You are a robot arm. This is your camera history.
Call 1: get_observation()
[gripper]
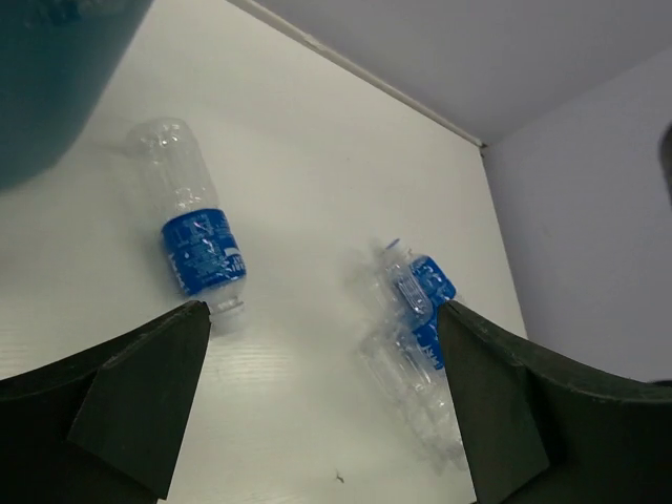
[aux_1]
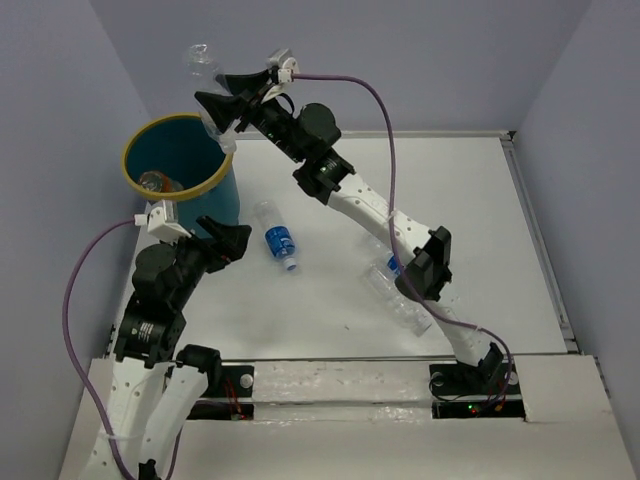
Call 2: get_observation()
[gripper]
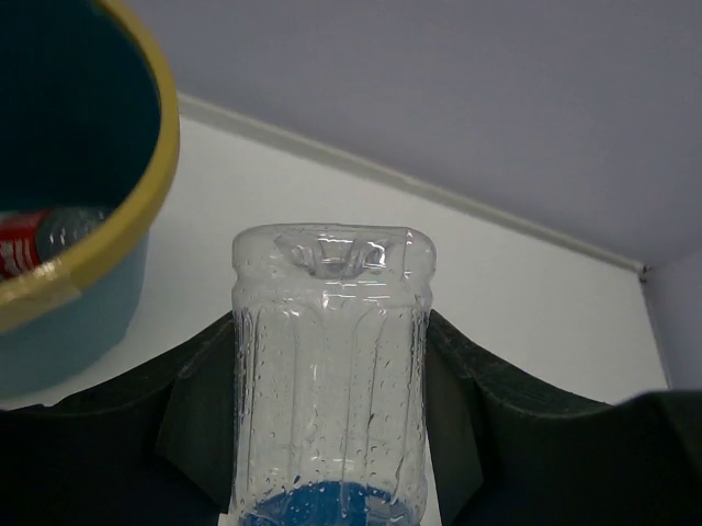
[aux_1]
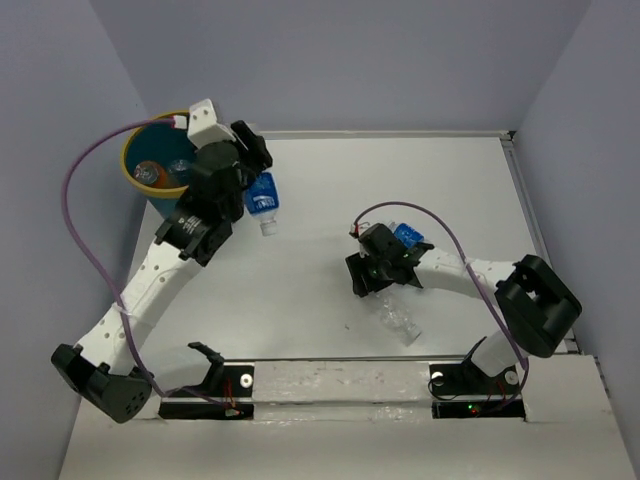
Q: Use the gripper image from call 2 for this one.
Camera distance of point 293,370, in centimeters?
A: 12.7 centimeters from the camera.
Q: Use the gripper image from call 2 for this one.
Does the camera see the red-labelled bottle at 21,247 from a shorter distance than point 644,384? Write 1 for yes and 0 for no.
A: 1
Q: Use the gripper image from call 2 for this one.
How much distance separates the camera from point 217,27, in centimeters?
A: Point 217,27 sits about 51.0 centimeters away.
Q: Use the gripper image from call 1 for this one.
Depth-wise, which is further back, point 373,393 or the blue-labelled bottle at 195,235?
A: Point 373,393 is the more distant one.
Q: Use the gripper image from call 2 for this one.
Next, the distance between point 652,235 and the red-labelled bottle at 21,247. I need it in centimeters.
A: Just about 91.4 centimeters.
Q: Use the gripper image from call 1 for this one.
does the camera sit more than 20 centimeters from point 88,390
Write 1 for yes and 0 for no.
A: 0
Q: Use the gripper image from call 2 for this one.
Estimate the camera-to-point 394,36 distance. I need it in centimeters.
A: I'd say 49.9 centimeters.
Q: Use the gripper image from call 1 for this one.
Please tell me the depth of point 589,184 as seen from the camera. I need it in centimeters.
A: 84.2 centimeters.
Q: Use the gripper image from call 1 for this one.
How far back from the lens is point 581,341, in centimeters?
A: Depth: 80.7 centimeters.
